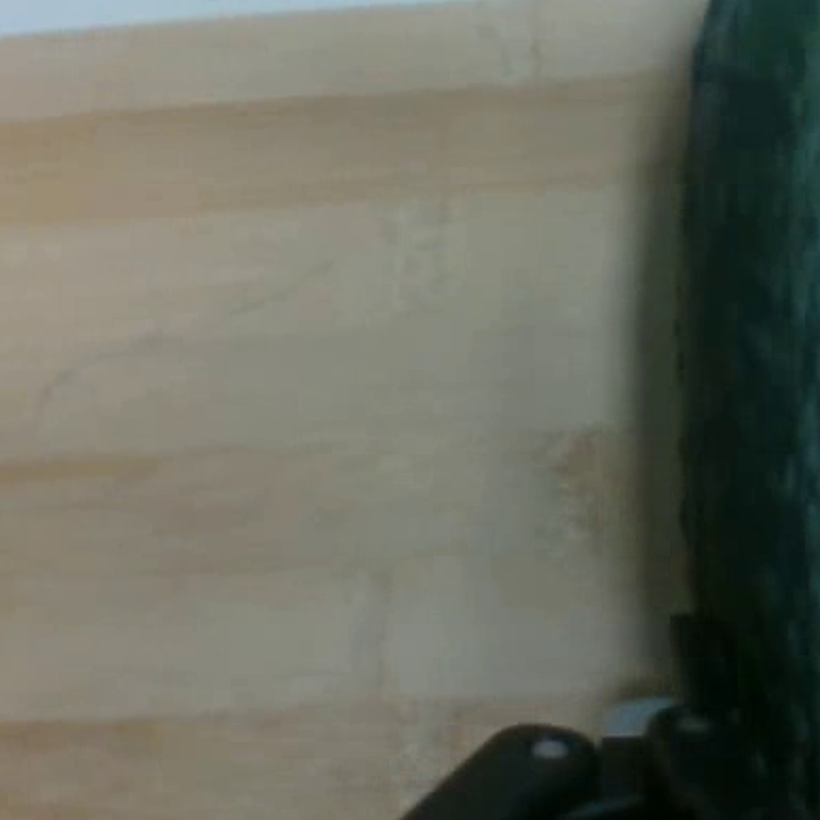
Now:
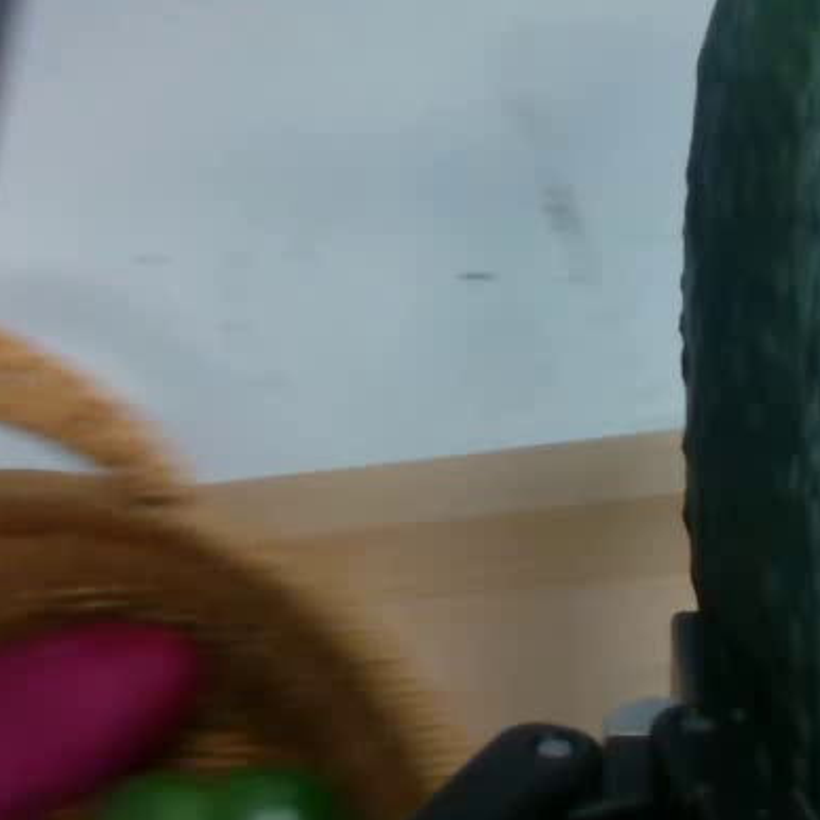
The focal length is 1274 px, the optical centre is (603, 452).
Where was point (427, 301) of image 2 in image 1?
out of view
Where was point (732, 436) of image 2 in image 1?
moved
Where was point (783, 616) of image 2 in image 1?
moved
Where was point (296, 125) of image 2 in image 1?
out of view
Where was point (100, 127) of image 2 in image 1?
out of view
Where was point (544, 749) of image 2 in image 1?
on the gripper
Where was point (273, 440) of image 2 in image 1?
out of view
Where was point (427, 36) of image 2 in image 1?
out of view
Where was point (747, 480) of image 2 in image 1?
moved
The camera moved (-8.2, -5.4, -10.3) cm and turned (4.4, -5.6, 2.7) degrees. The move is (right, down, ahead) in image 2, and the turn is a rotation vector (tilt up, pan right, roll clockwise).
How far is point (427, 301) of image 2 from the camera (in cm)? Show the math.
In image 1: out of view, so can't triangulate
Estimated depth ~ 38.5 cm
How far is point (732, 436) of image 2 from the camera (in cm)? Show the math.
In image 1: it moved, so can't triangulate
Estimated depth ~ 15.4 cm
